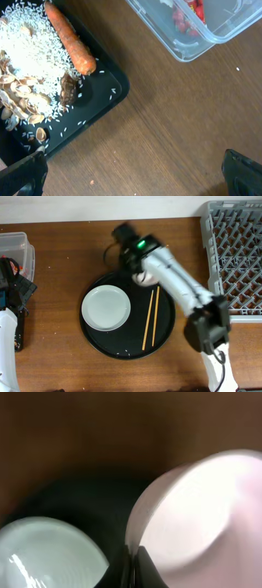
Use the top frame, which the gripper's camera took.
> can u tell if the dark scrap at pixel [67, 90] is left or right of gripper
Left
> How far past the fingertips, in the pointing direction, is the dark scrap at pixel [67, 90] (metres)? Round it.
Around 0.16 m
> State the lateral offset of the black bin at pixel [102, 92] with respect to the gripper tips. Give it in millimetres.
Left 52 mm
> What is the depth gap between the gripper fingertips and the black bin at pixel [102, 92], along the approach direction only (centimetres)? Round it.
Around 18 cm
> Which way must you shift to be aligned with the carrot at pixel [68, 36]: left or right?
Left
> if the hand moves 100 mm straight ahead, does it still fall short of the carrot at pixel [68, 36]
Yes
